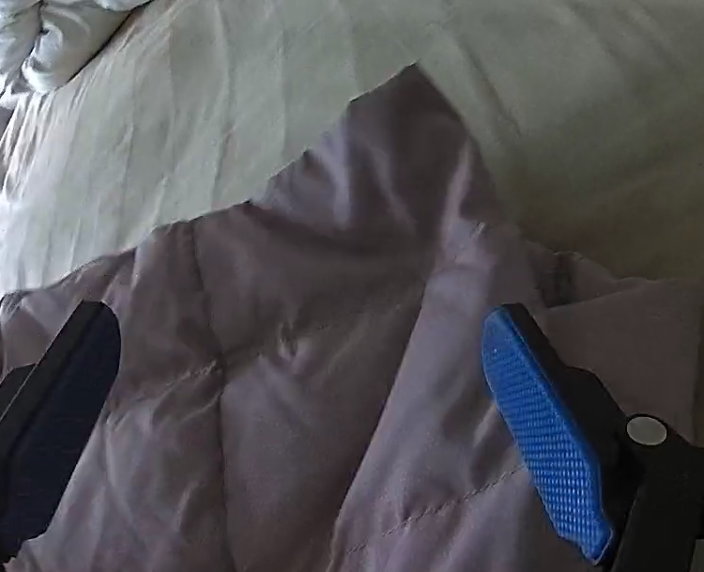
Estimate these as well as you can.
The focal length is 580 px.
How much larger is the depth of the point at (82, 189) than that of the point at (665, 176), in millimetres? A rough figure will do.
343 millimetres.
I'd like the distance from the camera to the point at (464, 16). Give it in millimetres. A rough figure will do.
311 millimetres.
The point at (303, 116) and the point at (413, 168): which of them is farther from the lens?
The point at (303, 116).
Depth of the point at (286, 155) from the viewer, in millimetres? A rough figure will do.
367 millimetres.
